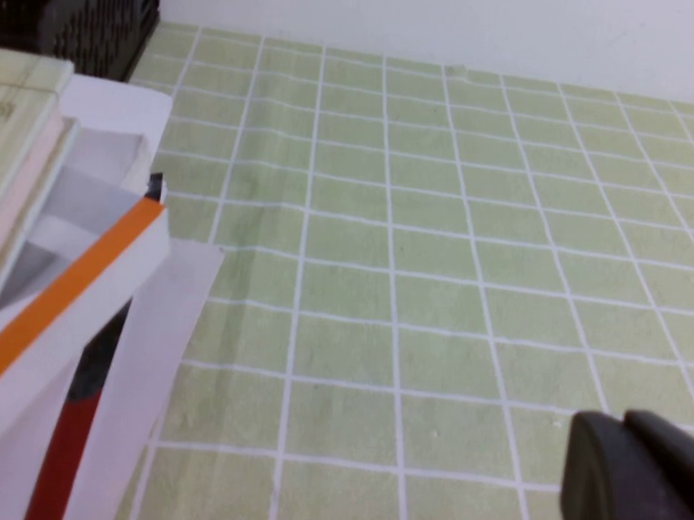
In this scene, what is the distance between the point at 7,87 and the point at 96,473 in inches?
5.39

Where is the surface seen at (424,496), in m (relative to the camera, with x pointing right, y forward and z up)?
(0.030, 0.272, -0.093)

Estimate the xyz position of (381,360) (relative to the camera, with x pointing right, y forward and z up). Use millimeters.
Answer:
(16, 316, -47)

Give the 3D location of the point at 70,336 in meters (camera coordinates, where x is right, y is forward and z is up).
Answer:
(-0.068, 0.169, -0.019)

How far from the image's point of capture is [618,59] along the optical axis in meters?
0.555

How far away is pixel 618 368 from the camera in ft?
1.127

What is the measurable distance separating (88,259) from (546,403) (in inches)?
8.87

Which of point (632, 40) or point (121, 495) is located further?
point (632, 40)

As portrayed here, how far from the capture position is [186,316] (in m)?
0.302

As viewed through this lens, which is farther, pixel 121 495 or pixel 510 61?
pixel 510 61

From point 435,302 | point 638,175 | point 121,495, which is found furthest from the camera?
point 638,175

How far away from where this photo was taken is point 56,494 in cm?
22.5

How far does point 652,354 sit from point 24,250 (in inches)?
11.99

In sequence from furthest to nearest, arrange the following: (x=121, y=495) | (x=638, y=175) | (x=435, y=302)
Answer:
(x=638, y=175) → (x=435, y=302) → (x=121, y=495)

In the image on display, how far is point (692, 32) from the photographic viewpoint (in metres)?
0.541

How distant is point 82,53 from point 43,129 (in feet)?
0.627

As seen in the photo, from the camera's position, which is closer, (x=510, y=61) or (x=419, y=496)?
(x=419, y=496)

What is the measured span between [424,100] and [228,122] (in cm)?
15.1

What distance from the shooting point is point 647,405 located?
0.330 metres

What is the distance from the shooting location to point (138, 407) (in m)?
0.265

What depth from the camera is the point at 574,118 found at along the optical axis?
0.527 metres

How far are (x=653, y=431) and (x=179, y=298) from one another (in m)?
0.237

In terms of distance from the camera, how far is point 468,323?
1.133 feet
